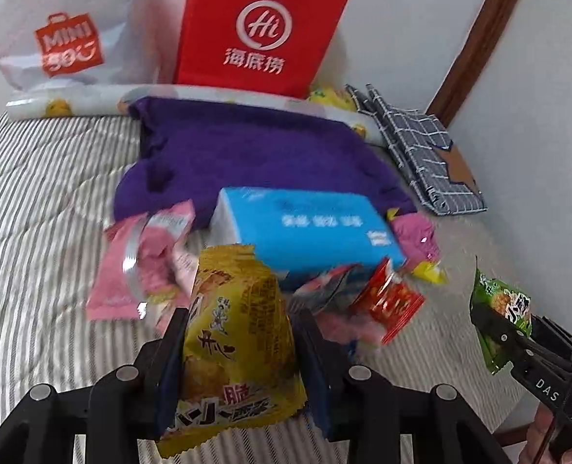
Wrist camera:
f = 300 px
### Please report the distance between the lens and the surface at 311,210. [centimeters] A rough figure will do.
24 centimeters

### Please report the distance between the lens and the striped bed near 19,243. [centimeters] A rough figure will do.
18 centimeters

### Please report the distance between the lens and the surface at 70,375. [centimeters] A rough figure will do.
14 centimeters

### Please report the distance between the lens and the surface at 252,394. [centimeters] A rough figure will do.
9 centimeters

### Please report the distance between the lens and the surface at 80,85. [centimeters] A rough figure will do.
30 centimeters

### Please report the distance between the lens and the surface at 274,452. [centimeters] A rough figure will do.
16 centimeters

